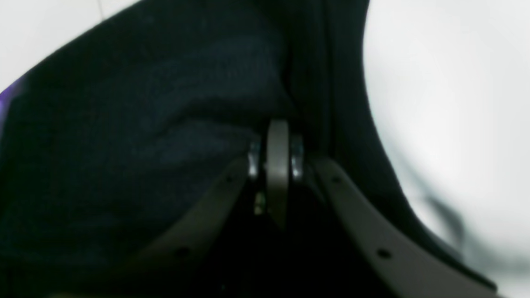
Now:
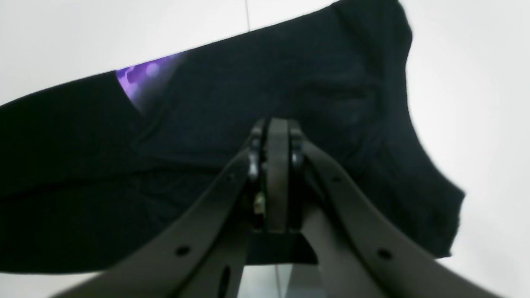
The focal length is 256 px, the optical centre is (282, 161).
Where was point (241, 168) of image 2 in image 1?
on the gripper
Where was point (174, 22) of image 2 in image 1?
out of view
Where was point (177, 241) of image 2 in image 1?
on the gripper
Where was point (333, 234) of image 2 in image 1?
on the gripper
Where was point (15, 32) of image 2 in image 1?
out of view
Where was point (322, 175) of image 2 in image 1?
on the gripper
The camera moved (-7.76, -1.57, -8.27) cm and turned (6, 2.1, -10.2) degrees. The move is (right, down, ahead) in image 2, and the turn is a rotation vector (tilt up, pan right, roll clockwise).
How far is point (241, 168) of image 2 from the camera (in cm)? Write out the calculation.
Same point in image 1: it moves with the camera, so can't triangulate
Depth ≈ 9.3 cm
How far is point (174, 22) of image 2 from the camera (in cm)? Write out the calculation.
Same point in image 1: out of view, so can't triangulate
Depth ≈ 24.2 cm
